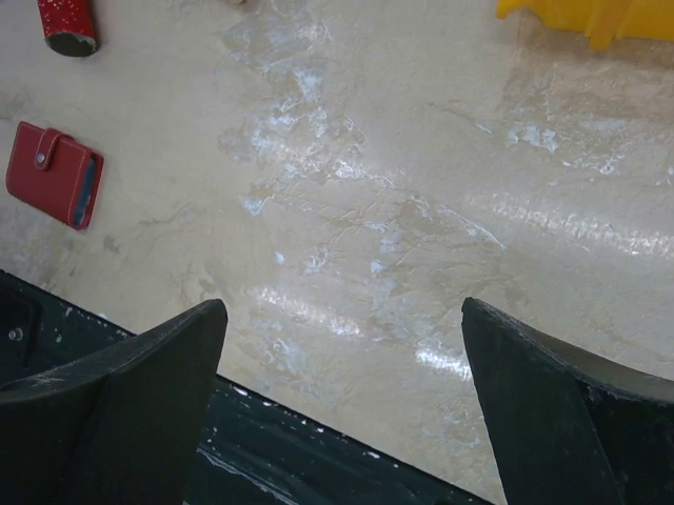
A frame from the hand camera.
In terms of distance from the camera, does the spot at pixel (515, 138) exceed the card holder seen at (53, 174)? nope
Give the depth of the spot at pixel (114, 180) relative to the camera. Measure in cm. 38.0 cm
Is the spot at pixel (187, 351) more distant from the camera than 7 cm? yep
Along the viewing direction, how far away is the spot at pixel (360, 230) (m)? 0.289 m
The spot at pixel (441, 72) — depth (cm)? 26.6 cm
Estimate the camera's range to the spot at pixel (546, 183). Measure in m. 0.244 m
